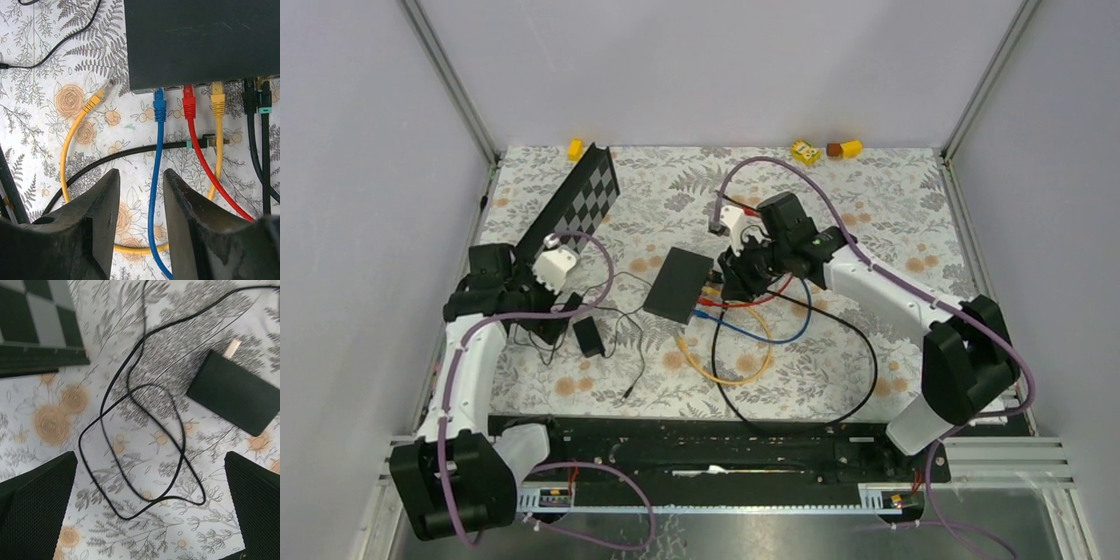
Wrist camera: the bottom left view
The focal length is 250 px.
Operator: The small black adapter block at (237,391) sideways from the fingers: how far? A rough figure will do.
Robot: 7 centimetres right
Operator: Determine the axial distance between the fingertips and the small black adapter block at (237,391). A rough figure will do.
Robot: 6 centimetres
